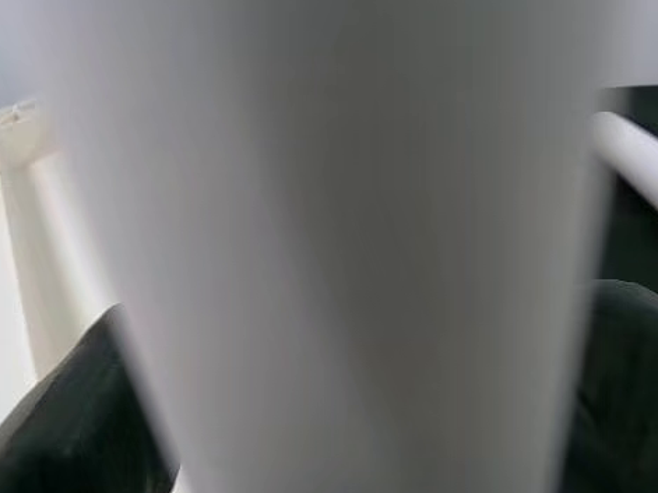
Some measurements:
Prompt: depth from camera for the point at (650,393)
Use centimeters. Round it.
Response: 7 centimeters

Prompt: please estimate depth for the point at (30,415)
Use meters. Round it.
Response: 0.06 meters

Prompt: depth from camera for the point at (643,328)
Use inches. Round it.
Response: 3 inches

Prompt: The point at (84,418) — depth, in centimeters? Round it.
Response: 6 centimeters

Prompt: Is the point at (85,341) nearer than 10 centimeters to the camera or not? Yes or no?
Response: yes

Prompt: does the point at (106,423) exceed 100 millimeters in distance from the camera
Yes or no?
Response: no

